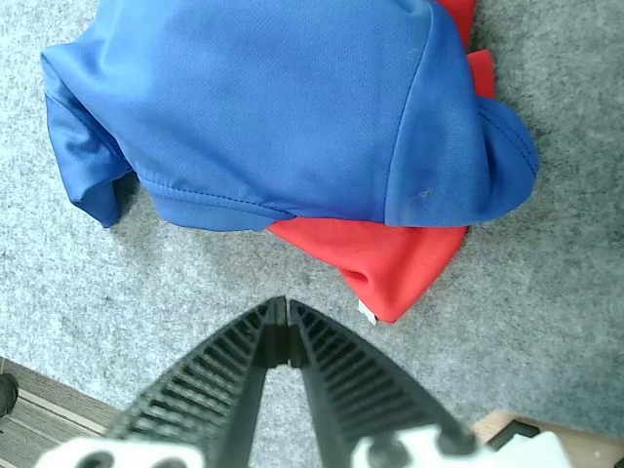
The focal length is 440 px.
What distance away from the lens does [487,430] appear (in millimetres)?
247

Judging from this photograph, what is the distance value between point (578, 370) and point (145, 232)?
0.28 metres

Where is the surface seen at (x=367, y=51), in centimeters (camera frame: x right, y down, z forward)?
(2.3, -7.5, 18.0)

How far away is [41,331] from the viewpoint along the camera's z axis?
35.1cm

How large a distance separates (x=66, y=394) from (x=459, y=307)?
135.5 centimetres

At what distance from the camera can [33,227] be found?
35.0cm

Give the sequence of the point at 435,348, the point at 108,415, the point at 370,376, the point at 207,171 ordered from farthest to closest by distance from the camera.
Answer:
the point at 108,415
the point at 435,348
the point at 207,171
the point at 370,376

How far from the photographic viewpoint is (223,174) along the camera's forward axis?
0.728ft

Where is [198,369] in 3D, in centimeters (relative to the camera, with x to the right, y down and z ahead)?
(-2.4, 2.9, 9.6)

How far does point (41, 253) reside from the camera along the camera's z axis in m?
0.35

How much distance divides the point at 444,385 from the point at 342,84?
0.17 m

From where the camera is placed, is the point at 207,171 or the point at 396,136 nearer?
the point at 396,136

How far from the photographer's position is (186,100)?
20.7cm

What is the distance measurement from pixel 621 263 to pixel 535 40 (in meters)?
0.12

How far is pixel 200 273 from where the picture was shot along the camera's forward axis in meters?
0.30

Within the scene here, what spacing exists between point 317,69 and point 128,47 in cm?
10.0

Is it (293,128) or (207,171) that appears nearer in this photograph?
(293,128)

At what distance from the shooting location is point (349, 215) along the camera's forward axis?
229 mm

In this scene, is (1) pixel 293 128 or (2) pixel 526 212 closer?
(1) pixel 293 128

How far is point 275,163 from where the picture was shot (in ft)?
0.69

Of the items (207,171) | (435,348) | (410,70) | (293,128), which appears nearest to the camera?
(410,70)

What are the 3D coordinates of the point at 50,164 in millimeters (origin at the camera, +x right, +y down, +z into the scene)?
(-202, -55, 344)

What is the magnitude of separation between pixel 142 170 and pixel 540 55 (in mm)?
221
